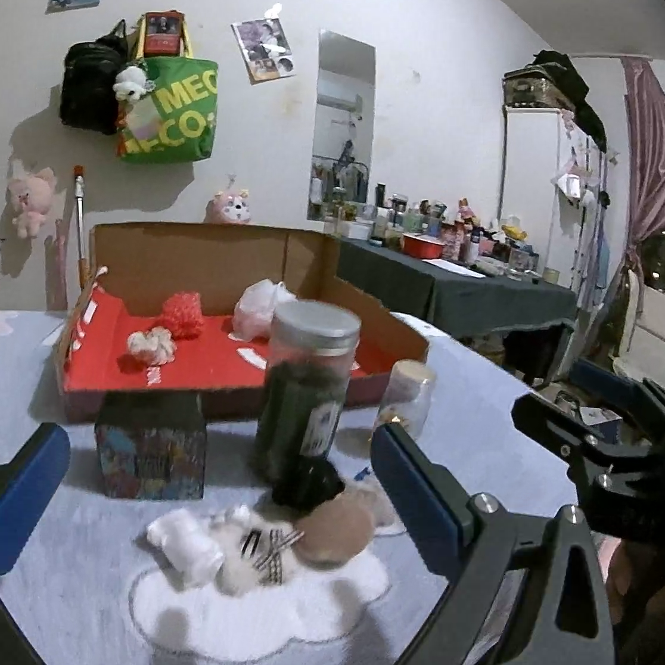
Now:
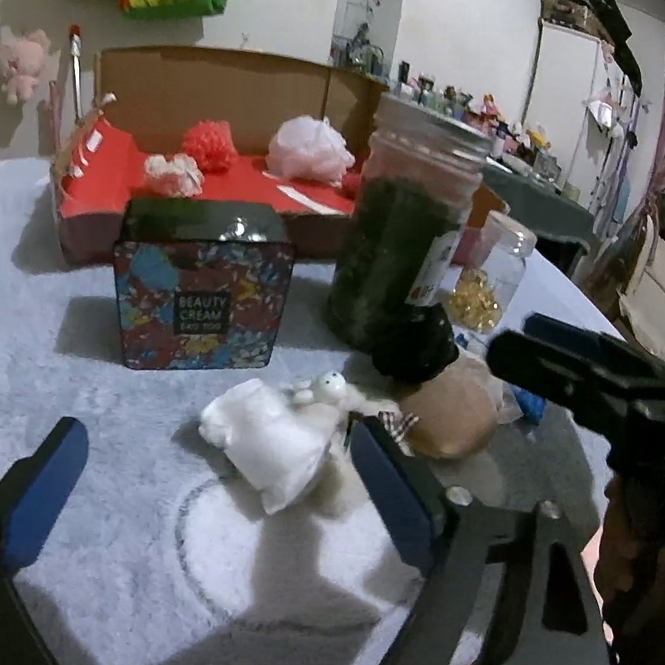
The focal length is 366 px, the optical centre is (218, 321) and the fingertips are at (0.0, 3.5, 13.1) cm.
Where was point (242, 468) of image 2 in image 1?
[171, 560]
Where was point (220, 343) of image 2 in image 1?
[167, 484]
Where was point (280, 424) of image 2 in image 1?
[194, 534]
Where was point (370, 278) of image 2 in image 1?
[275, 437]
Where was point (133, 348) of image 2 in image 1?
[111, 485]
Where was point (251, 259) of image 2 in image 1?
[178, 436]
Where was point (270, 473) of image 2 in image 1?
[185, 562]
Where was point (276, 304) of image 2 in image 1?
[199, 461]
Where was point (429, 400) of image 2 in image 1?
[315, 520]
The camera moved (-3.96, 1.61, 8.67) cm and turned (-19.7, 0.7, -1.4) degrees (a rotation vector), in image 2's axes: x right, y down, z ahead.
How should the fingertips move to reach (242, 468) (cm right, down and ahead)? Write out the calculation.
Match in image 1: (171, 560)
Lens distortion: too large to triangulate
Depth by eye ≈ 12.0 cm
Right of the camera ≈ 0.8 cm
Down from the camera ≈ 5.1 cm
From the fingertips = (right, down, depth) - fingertips = (0.8, 5.1, 12.0) - (0.0, 3.5, 13.1) = (0.8, 1.6, -1.1) cm
Between the fingers? maybe
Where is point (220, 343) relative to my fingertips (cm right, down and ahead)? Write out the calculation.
Match in image 1: (167, 484)
Lens distortion: too large to triangulate
Depth by eye ≈ 15.9 cm
Right of the camera = (x - centre x) * depth / focal length = (220 - 218) * 15.9 / 366 = 0.1 cm
Down from the camera = (y - centre y) * depth / focal length = (343 - 321) * 15.9 / 366 = 1.0 cm
From the fingertips = (right, down, depth) - fingertips = (0.1, 1.0, 15.9) - (0.0, 3.5, 13.1) = (0.1, -2.5, 2.8) cm
Between the fingers? no
